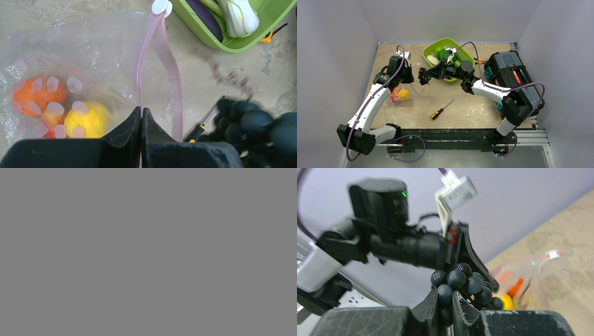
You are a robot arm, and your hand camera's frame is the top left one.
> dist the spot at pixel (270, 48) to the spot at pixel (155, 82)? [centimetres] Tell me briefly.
Approximately 33.6cm.
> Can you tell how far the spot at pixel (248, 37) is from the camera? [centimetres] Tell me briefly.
Depth: 32.6cm.
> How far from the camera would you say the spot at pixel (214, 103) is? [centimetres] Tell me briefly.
39.1cm or so.
